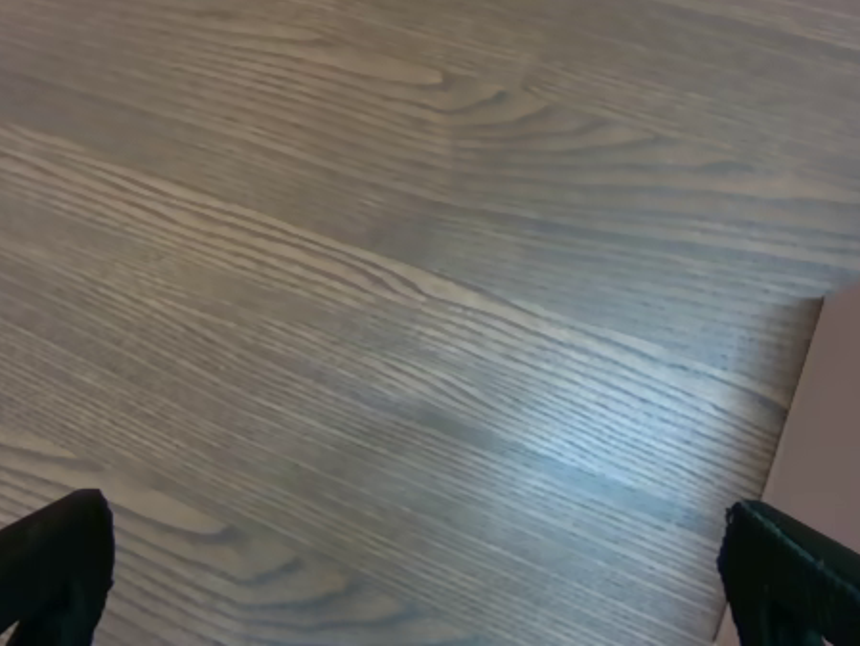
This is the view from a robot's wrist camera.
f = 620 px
Q: how far are the fingertips from the box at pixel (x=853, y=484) in cm? -> 21.3 centimetres
